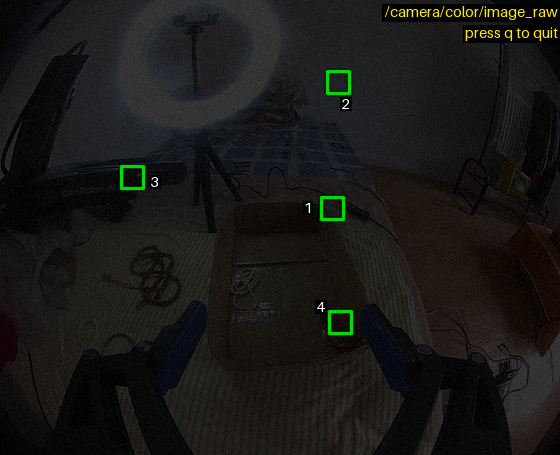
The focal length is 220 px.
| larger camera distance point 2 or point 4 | point 2 |
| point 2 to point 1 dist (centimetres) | 130 |
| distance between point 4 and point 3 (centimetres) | 22 |
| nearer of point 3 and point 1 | point 3 |
